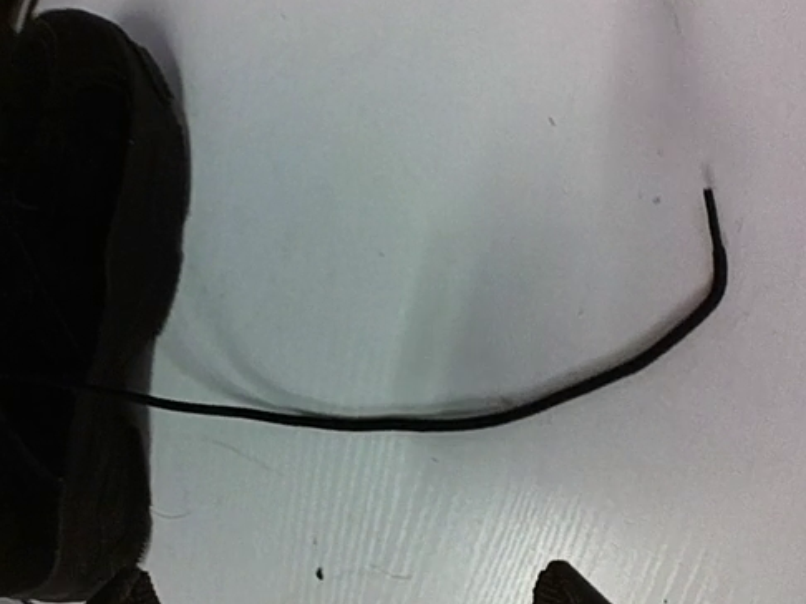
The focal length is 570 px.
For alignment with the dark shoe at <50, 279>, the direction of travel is left.
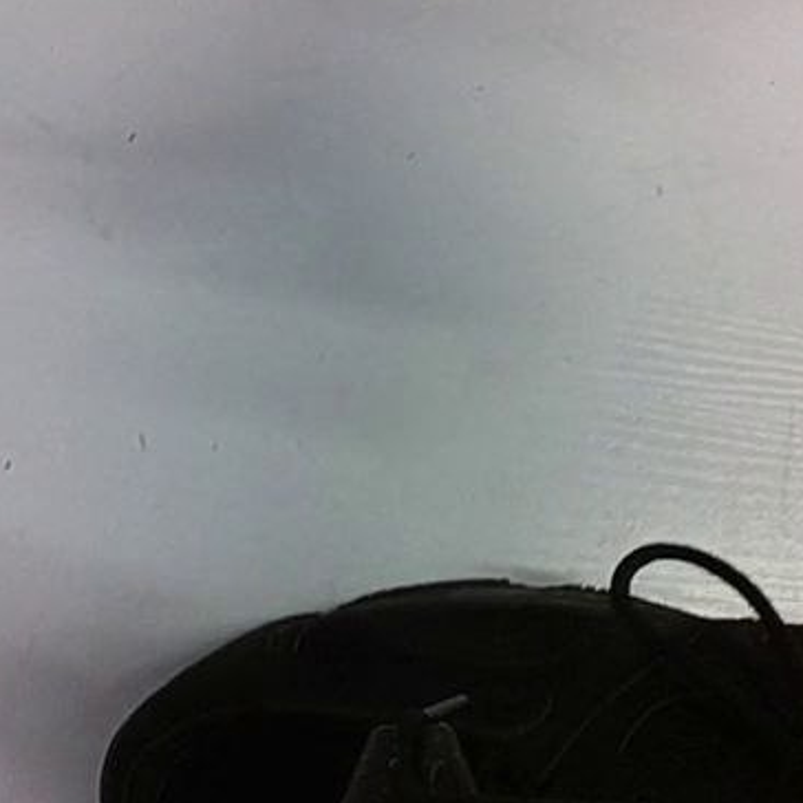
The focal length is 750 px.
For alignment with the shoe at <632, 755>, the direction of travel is right.
